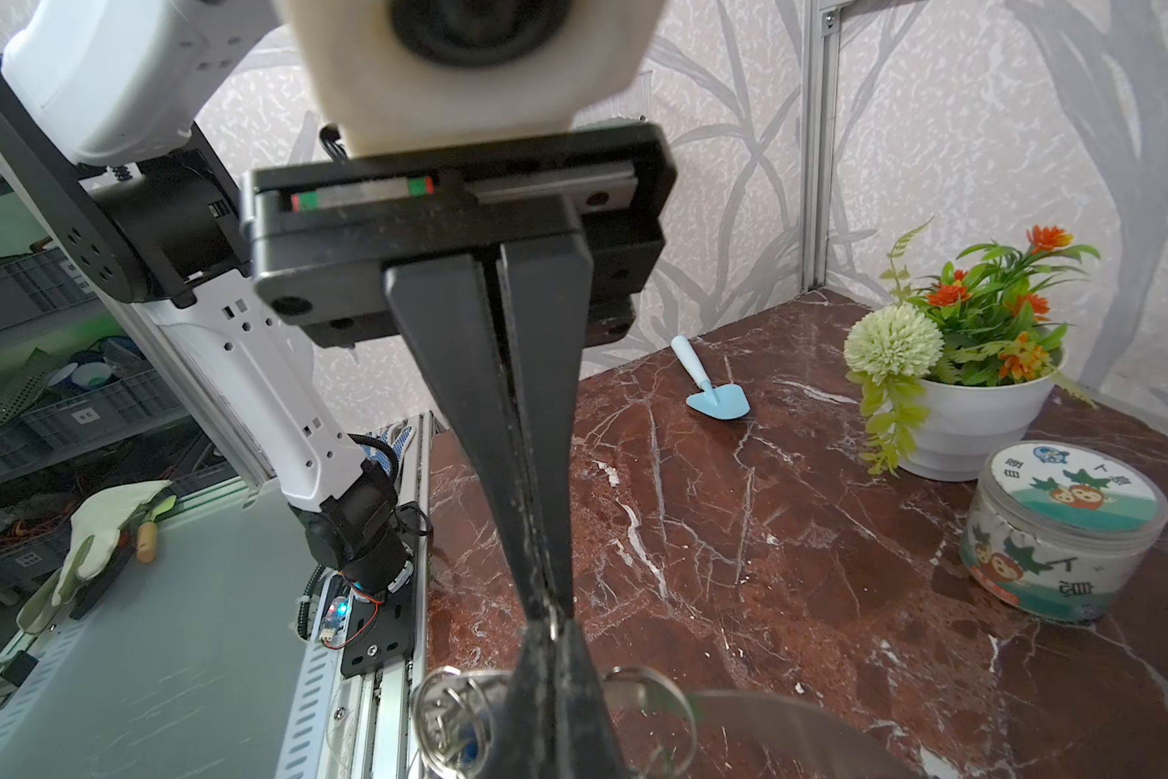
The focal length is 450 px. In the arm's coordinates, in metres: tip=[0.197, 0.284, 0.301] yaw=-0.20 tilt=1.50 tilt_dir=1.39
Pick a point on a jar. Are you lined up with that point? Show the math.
Jar: at (1068, 519)
Going straight down, the gripper lands at: (543, 641)
Gap right in the picture ≈ 0.293 m
Gap up in the picture ≈ 0.146 m
Picture right, in the arm's axes = (cos(yaw), sin(yaw)) = (cos(-0.20), sin(-0.20)) = (0.980, -0.199)
Picture up, in the arm's axes = (-sin(yaw), cos(yaw)) = (0.199, 0.980)
Move = gap right · picture right + gap up · picture up = 0.293 · (0.980, -0.199) + 0.146 · (0.199, 0.980) = (0.316, 0.085) m
Goal = tip + move = (0.197, 0.284) + (0.316, 0.085) = (0.513, 0.369) m
Length of the move = √(0.316² + 0.085²) = 0.327 m
Lined up (within 0.02 m)? 0.327 ≥ 0.02, so no
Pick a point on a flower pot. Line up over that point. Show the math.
Flower pot: at (980, 419)
Going straight down, the gripper lands at: (543, 641)
Gap right in the picture ≈ 0.313 m
Gap up in the picture ≈ 0.239 m
Picture right, in the arm's axes = (cos(yaw), sin(yaw)) = (cos(-0.20), sin(-0.20)) = (0.980, -0.199)
Picture up, in the arm's axes = (-sin(yaw), cos(yaw)) = (0.199, 0.980)
Move = gap right · picture right + gap up · picture up = 0.313 · (0.980, -0.199) + 0.239 · (0.199, 0.980) = (0.354, 0.172) m
Goal = tip + move = (0.197, 0.284) + (0.354, 0.172) = (0.551, 0.456) m
Length of the move = √(0.354² + 0.172²) = 0.394 m
Lined up before the move (within 0.02 m)? 0.394 ≥ 0.02, so no
